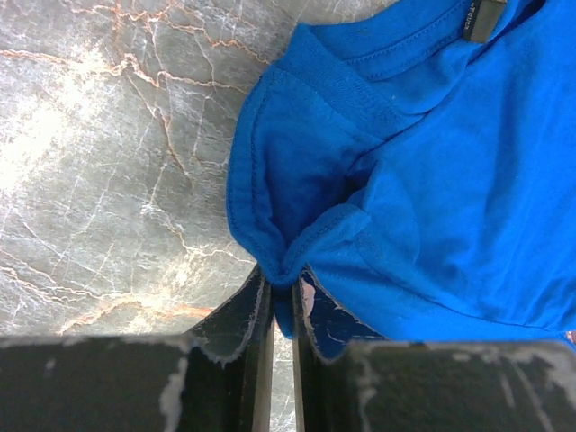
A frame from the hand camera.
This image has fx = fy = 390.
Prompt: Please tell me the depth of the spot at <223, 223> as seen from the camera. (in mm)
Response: 165 mm.

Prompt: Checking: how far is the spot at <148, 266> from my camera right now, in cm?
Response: 16.2 cm.

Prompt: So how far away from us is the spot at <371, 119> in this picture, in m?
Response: 0.160 m.

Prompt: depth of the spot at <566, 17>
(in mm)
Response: 172 mm.

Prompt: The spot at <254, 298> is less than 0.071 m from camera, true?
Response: No.

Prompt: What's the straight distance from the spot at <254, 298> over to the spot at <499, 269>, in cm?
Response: 15.7 cm.

